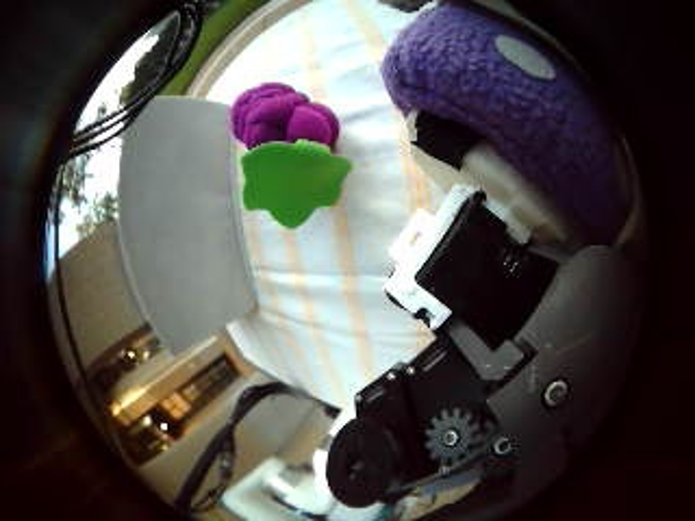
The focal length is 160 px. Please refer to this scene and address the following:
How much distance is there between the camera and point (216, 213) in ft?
0.568

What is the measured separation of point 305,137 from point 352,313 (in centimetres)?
15.5

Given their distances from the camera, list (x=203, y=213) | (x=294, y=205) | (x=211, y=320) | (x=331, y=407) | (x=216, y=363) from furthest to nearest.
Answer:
(x=216, y=363) > (x=331, y=407) > (x=211, y=320) > (x=203, y=213) > (x=294, y=205)

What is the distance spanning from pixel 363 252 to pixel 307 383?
1.066ft

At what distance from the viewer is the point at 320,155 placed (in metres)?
0.085

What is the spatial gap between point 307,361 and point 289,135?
300mm

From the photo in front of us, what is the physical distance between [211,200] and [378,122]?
0.205 metres

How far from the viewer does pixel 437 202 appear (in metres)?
0.101

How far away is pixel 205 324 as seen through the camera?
169 mm

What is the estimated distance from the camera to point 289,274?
188 mm

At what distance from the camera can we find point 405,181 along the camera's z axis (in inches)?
4.14

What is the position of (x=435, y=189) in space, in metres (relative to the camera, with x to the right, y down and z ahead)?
(0.060, -0.045, 0.098)

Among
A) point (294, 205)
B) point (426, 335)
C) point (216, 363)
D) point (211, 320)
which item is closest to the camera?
point (294, 205)

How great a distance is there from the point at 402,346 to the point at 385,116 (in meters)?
0.202

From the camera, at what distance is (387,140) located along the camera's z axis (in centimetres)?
10.0

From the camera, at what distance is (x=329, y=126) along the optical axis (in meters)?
0.084

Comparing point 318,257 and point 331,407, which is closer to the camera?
point 318,257

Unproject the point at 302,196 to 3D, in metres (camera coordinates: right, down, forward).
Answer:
(-0.029, -0.041, 0.106)

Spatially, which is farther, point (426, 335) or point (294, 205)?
point (426, 335)

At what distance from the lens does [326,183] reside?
0.109m

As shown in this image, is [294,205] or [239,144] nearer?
[294,205]

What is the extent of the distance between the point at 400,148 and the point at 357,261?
0.095 m

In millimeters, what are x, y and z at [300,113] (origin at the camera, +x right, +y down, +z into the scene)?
(-25, -80, 72)
